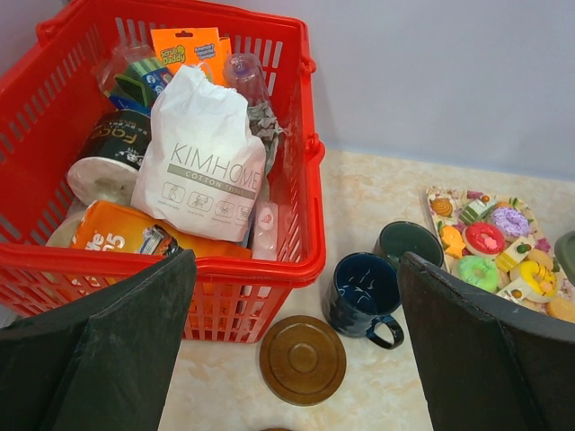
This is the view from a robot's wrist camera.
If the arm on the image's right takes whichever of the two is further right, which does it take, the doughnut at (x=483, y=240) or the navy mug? the doughnut
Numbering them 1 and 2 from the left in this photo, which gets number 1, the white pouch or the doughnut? the white pouch
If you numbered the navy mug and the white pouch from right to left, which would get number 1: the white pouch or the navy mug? the navy mug
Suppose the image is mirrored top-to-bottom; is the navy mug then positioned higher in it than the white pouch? yes
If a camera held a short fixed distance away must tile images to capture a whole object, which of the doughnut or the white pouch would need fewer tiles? the doughnut
